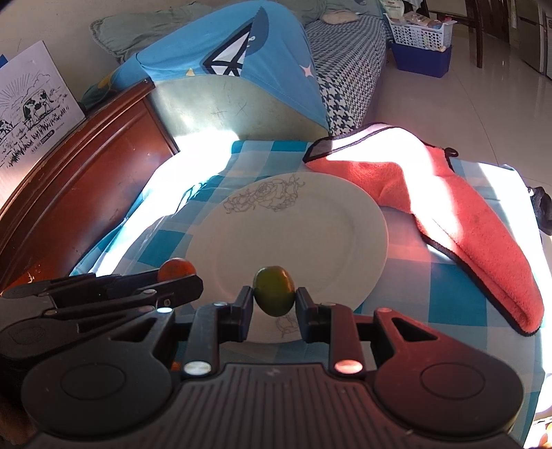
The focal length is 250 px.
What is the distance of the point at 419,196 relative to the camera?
0.217 metres

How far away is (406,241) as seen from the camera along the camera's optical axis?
217 mm

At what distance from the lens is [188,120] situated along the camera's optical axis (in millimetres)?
439

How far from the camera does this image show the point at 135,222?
1.255 ft

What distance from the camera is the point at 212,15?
0.270 meters

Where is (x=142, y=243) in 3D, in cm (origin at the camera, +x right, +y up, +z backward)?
(-18.5, -1.6, -33.5)

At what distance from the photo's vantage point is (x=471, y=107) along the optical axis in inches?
34.18

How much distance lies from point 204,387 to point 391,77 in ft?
5.600

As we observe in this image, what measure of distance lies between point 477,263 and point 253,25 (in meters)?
0.371

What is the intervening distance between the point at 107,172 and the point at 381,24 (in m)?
1.682

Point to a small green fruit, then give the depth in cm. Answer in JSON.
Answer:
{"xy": [274, 291], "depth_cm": 13.7}

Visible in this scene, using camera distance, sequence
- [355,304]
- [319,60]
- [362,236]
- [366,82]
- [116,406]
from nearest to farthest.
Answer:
[116,406] → [355,304] → [362,236] → [319,60] → [366,82]

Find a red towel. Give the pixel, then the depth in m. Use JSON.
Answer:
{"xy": [466, 214], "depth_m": 0.170}

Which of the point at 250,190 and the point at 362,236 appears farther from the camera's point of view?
the point at 250,190

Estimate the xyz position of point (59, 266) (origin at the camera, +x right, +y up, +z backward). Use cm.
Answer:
(-33.8, -5.5, -30.3)

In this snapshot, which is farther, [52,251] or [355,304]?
[52,251]

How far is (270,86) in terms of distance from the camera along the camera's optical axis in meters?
0.326

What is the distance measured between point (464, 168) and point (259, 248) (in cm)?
27.3

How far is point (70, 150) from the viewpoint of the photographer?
28.5 centimetres
